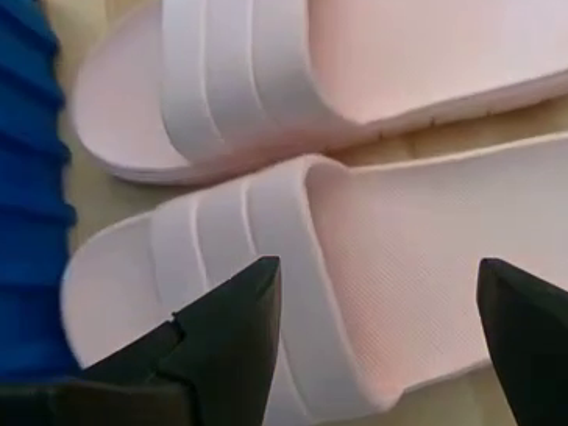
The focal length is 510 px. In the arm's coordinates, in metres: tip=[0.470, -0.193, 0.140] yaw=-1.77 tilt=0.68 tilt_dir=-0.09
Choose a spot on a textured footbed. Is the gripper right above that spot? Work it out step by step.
Textured footbed: pixel (560, 203)
Where the gripper would land: (383, 309)
Error right in the image ≈ 0.072 m
Error up in the image ≈ 0.041 m
Image right, in the arm's axes = (cos(yaw), sin(yaw)) = (cos(-1.77), sin(-1.77)) = (-0.198, -0.980)
Image up, in the arm's axes = (-sin(yaw), cos(yaw)) = (0.980, -0.198)
Move = error right × image right + error up × image up = 0.072 × (-0.198, -0.980) + 0.041 × (0.980, -0.198) = (0.026, -0.079) m
Target = tip + move = (0.470, -0.193) + (0.026, -0.079) = (0.496, -0.272) m
Distance to move = √(0.026² + (-0.079)²) = 0.083 m
Lined up (within 0.02 m)? 0.083 ≥ 0.02, so no
